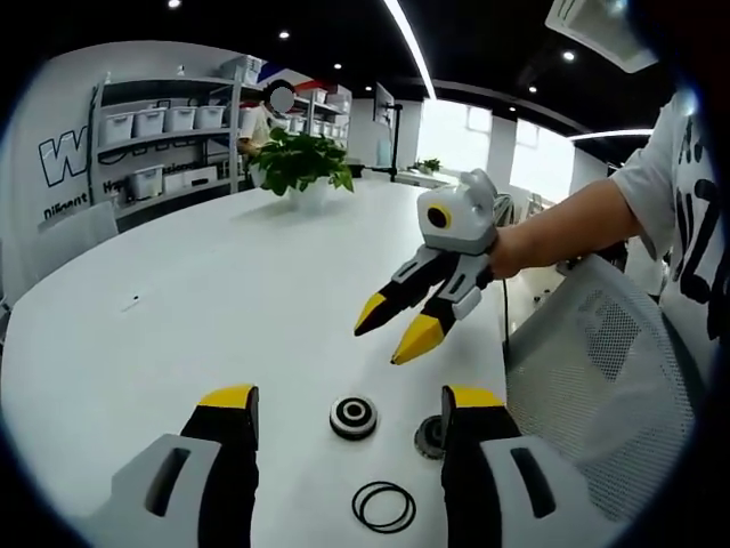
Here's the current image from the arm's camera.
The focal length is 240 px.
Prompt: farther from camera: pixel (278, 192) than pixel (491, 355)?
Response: yes

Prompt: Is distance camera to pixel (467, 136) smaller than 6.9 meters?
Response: yes

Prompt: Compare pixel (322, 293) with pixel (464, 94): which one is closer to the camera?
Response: pixel (322, 293)

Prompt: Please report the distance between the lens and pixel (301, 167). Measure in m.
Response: 0.723

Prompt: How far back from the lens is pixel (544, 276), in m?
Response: 2.463

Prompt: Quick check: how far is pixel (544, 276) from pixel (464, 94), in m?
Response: 4.242

